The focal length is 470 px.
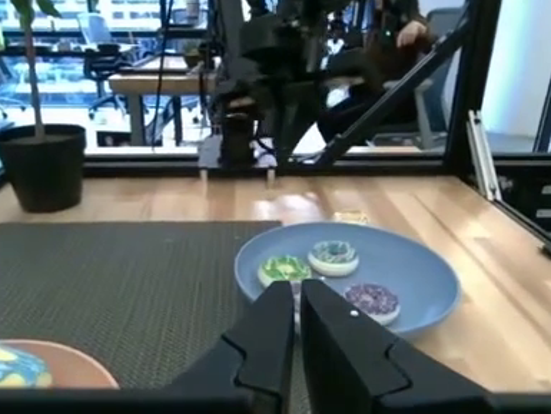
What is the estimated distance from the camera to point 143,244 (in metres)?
0.487

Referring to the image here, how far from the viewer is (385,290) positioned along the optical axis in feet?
1.277

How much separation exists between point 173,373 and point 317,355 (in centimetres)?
25.7

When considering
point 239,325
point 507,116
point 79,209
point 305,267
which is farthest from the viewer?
point 507,116

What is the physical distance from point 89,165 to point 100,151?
2.08 inches

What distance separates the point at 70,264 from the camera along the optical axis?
443 mm

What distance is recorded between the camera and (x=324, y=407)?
3.20 inches

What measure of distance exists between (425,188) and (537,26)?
3109 mm

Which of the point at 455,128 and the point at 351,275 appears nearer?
the point at 351,275

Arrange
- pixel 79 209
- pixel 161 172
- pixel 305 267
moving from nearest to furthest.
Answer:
pixel 305 267
pixel 79 209
pixel 161 172

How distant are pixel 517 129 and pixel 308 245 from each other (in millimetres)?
3340

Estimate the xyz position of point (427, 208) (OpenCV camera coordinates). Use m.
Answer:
(0.196, 0.002, 0.608)

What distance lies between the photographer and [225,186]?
0.662 metres

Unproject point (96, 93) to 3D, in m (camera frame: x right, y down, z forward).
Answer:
(-1.393, -0.878, 3.576)

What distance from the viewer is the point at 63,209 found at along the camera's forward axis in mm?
570

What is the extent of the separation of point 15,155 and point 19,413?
1.867ft

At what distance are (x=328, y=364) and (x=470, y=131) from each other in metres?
0.696

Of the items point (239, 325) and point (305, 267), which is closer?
point (239, 325)

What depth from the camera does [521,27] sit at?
3253 mm

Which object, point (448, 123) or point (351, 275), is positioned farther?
point (448, 123)

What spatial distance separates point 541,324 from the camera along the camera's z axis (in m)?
0.382

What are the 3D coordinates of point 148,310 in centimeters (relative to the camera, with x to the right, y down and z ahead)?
(-10.6, 8.6, 38.0)

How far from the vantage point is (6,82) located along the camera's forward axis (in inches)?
152.03
